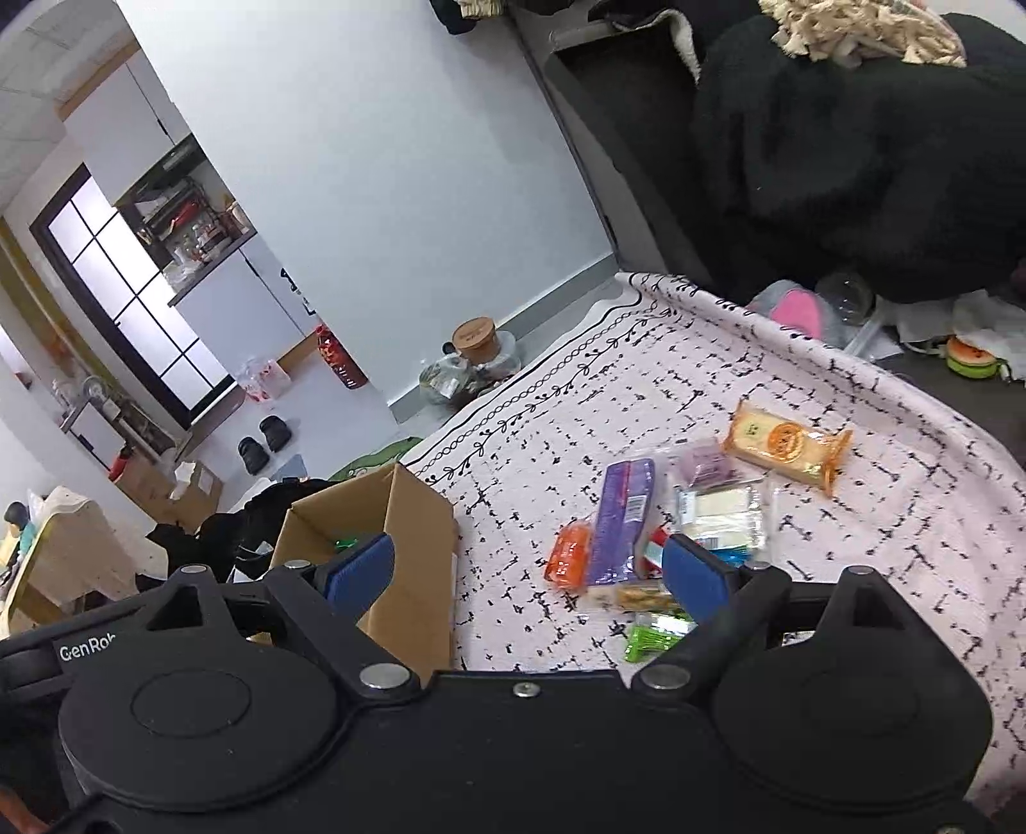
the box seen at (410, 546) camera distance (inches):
14
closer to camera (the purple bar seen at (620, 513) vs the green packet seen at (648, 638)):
green packet
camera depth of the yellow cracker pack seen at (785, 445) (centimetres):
32
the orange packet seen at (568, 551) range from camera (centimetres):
35
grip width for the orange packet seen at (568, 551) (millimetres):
29
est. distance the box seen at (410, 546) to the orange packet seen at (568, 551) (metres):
0.12
